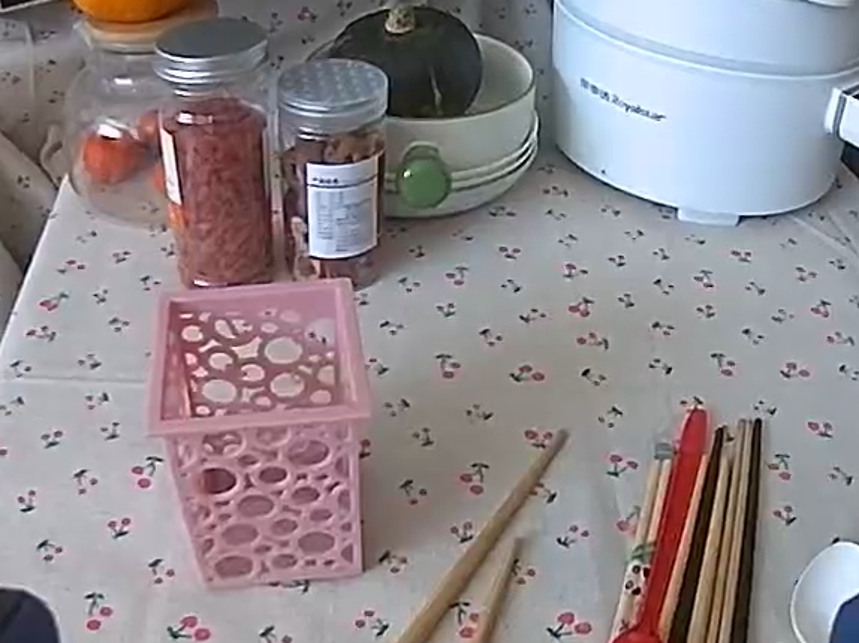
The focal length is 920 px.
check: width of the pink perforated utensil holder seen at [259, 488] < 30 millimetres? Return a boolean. false
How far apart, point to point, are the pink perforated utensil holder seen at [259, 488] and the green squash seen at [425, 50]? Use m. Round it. Estimated: 0.32 metres.
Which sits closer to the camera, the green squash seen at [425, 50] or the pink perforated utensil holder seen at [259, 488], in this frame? The pink perforated utensil holder is in front.
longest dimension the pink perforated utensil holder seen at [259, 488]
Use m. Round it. close to 0.12 metres
